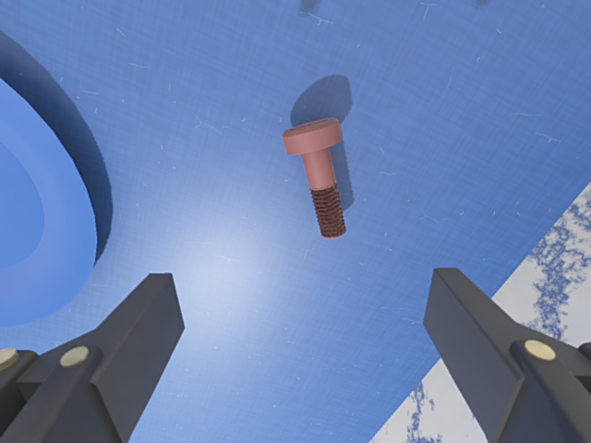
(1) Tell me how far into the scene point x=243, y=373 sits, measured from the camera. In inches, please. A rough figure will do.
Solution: 12in.
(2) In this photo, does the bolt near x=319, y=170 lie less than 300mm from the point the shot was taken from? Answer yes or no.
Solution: Yes.
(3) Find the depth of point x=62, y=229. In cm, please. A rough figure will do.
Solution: 22cm.
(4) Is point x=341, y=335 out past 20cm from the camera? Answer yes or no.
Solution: Yes.
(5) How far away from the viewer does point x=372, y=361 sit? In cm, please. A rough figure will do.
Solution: 30cm.
